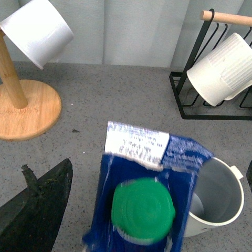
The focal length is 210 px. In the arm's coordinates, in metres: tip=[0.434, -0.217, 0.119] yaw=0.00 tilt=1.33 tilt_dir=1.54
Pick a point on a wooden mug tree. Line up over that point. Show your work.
Wooden mug tree: pixel (9, 99)
Where the gripper would land: (154, 180)
Gap right in the picture ~ -0.208 m
Gap up in the picture ~ 0.232 m
Picture right, in the arm's axes = (cos(yaw), sin(yaw)) = (cos(0.00), sin(0.00)) = (1.000, 0.000)
Picture up, in the arm's axes = (-sin(yaw), cos(yaw)) = (0.000, 1.000)
Move = gap right * picture right + gap up * picture up = -0.208 * (1.000, 0.000) + 0.232 * (0.000, 1.000) = (-0.208, 0.232) m
New position = tip + move = (0.434, -0.217) + (-0.208, 0.232) = (0.226, 0.015) m
Length of the move = sqrt((-0.208)**2 + 0.232**2) = 0.312 m
Lined up already (within 0.02 m)? 0.312 >= 0.02, so no
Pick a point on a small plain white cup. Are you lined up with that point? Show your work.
Small plain white cup: pixel (36, 29)
Where the gripper would land: (154, 180)
Gap right in the picture ~ -0.134 m
Gap up in the picture ~ 0.208 m
Picture right, in the arm's axes = (cos(yaw), sin(yaw)) = (cos(0.00), sin(0.00)) = (1.000, 0.000)
Picture up, in the arm's axes = (-sin(yaw), cos(yaw)) = (0.000, 1.000)
Move = gap right * picture right + gap up * picture up = -0.134 * (1.000, 0.000) + 0.208 * (0.000, 1.000) = (-0.134, 0.208) m
New position = tip + move = (0.434, -0.217) + (-0.134, 0.208) = (0.300, -0.009) m
Length of the move = sqrt((-0.134)**2 + 0.208**2) = 0.247 m
Lined up (within 0.02 m)? 0.247 >= 0.02, so no
